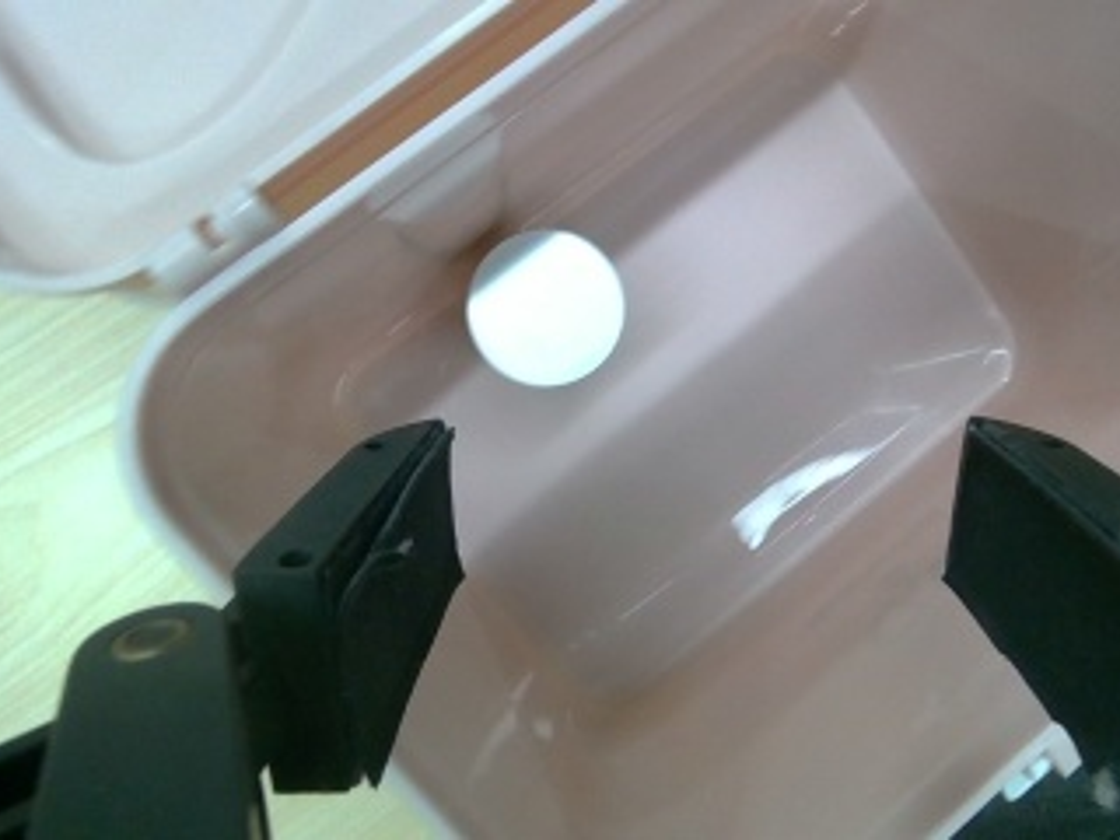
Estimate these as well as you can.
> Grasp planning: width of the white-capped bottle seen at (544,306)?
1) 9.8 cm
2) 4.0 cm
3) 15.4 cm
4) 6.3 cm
2
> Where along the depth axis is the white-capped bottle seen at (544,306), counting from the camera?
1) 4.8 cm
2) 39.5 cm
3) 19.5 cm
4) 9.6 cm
3
